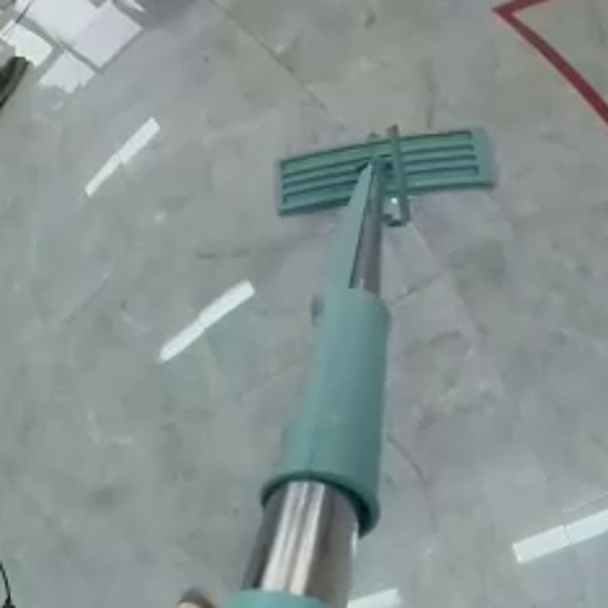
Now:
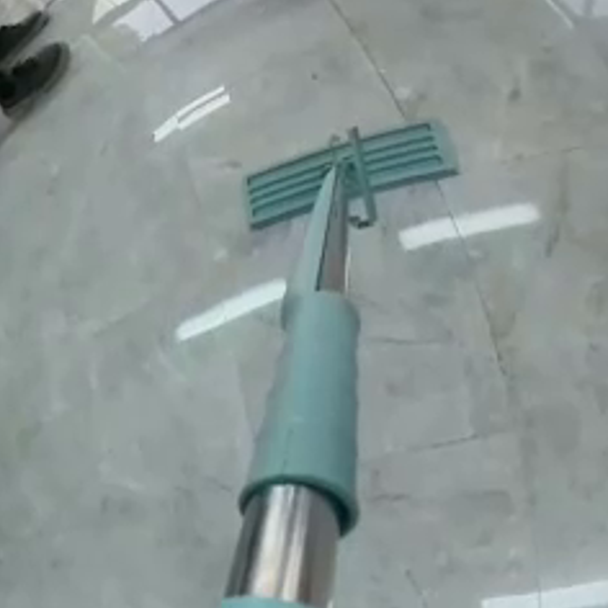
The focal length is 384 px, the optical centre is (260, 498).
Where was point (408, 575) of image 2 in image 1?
[388, 438]
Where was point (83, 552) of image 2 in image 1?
[91, 524]
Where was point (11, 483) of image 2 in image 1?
[17, 483]
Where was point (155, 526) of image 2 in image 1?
[149, 472]
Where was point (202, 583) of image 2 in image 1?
[201, 513]
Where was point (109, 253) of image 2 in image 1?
[68, 250]
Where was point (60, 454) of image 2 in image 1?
[55, 438]
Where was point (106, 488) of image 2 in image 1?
[101, 452]
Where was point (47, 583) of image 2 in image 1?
[64, 569]
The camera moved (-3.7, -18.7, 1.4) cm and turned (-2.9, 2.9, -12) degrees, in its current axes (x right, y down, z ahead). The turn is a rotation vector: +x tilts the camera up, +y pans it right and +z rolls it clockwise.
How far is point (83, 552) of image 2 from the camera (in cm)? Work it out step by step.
In image 1: (91, 524)
Lens distortion: too large to triangulate
Estimated depth ~ 79.8 cm
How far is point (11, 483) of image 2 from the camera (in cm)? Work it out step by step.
In image 1: (17, 483)
Lens distortion: too large to triangulate
Estimated depth ~ 88.2 cm
